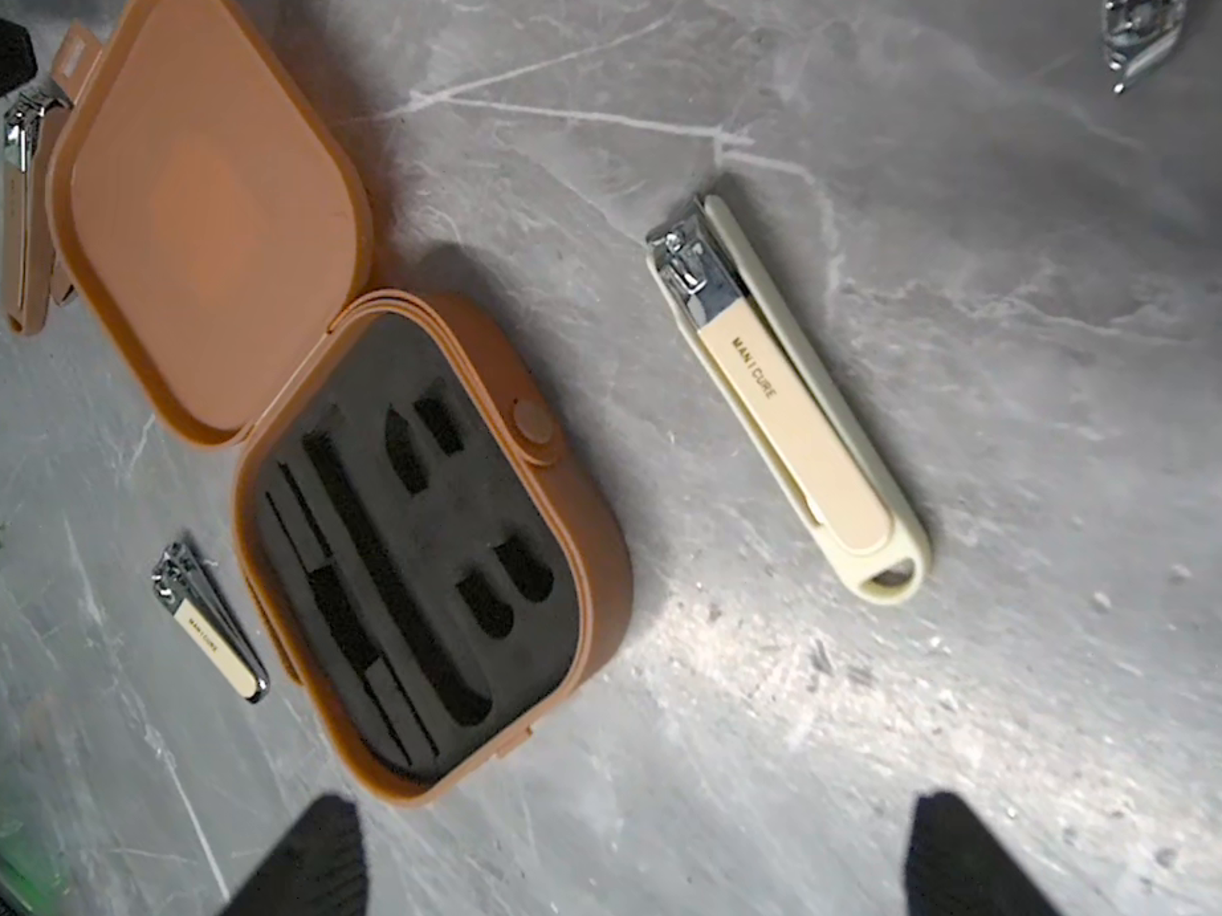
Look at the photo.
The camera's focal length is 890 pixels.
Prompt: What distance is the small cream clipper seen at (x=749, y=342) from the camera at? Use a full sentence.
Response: In this image, the depth of the small cream clipper seen at (x=749, y=342) is roughly 18.2 centimeters.

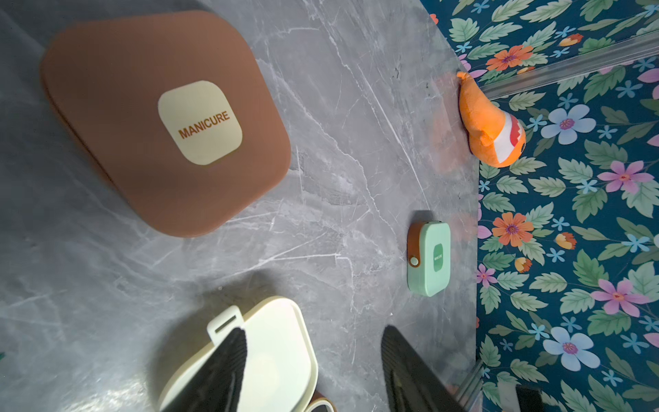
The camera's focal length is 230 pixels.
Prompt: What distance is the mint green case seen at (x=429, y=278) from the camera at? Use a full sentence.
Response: In this image, the depth of the mint green case seen at (x=429, y=278) is roughly 35.0 centimeters.

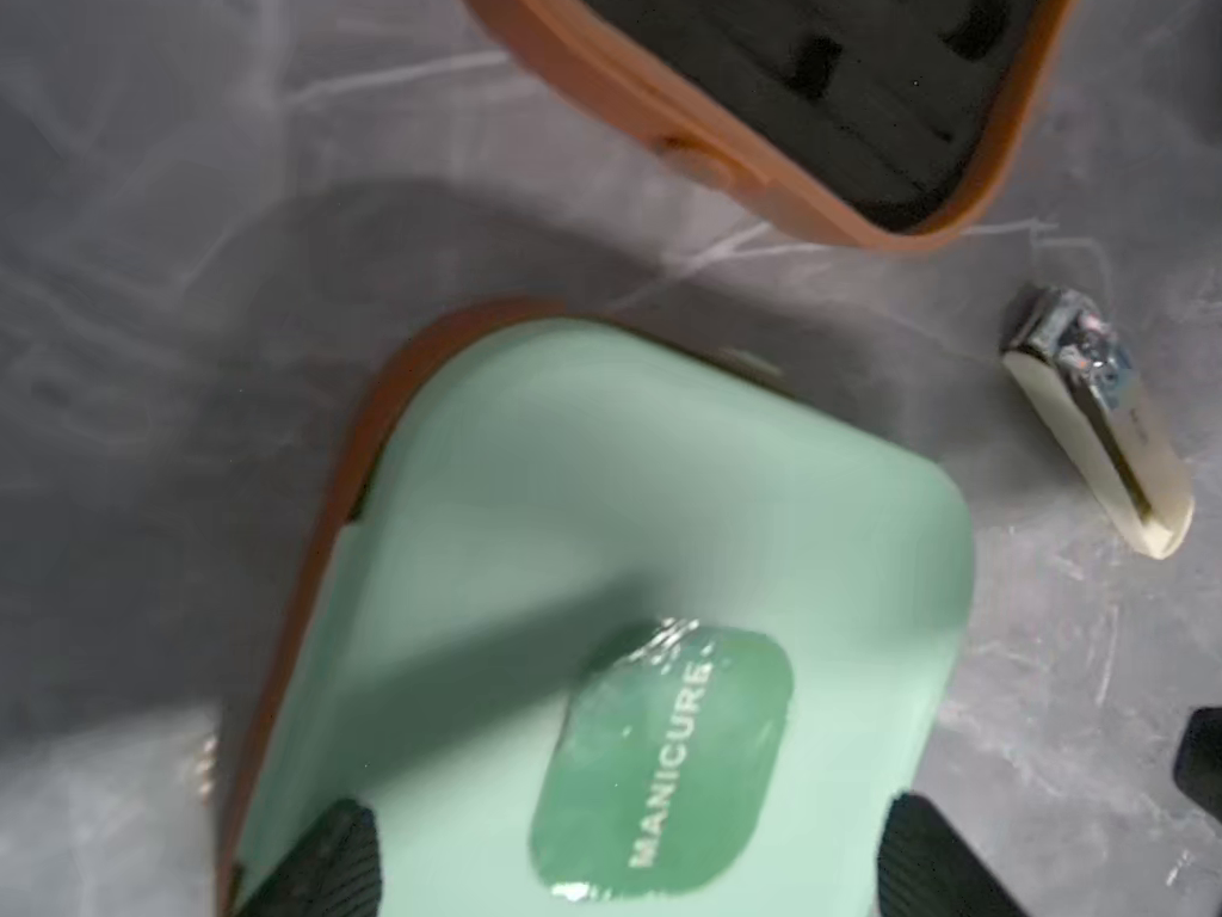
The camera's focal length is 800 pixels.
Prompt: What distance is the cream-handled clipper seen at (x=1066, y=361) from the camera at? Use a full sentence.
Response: In this image, the depth of the cream-handled clipper seen at (x=1066, y=361) is roughly 16.7 centimeters.

